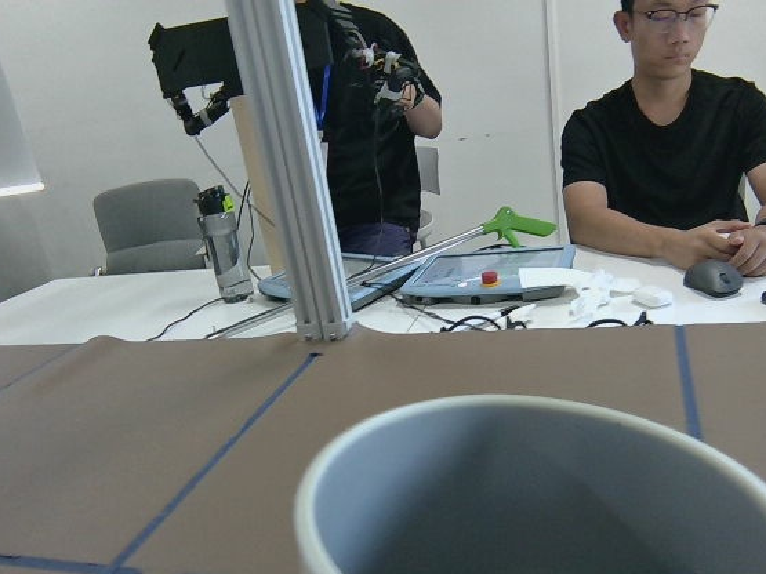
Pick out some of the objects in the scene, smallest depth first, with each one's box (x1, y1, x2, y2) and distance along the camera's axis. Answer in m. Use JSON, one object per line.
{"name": "aluminum extrusion post", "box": [226, 0, 353, 339], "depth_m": 0.633}
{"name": "black computer mouse", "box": [683, 259, 743, 298], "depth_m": 0.992}
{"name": "red emergency stop button", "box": [482, 270, 500, 287], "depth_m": 1.091}
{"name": "blue tablet device", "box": [400, 244, 576, 305], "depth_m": 1.093}
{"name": "clear water bottle", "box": [197, 185, 254, 302], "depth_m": 1.269}
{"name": "green reacher grabber tool", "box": [480, 207, 556, 248], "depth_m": 1.277}

